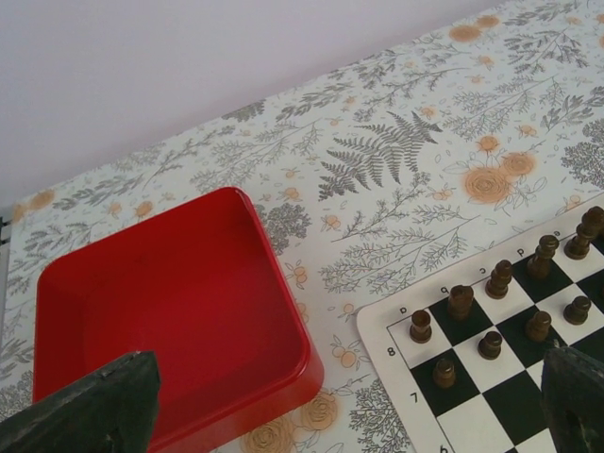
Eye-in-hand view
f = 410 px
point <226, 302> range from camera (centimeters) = 36.4
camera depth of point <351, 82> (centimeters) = 51.0
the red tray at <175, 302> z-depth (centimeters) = 37.6
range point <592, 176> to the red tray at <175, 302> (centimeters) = 39.9
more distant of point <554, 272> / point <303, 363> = point <554, 272>
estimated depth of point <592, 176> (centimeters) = 35.4
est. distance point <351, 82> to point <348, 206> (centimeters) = 19.7
